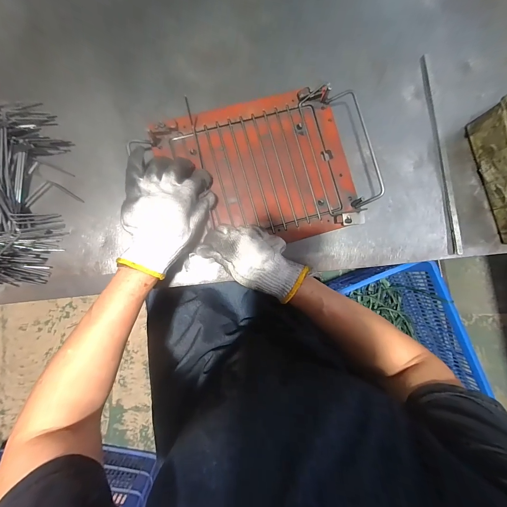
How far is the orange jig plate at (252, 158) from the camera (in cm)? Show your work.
Opposite edges: (152, 151), (332, 110)
Actual span: about 29.9 cm
Span in pixels = sqrt((332 - 152)^2 + (151 - 110)^2) = 185 px
Focal length: about 250 px
Depth = focal length * actual span / span in pixels = 250 * 29.9 / 185 = 40.4 cm
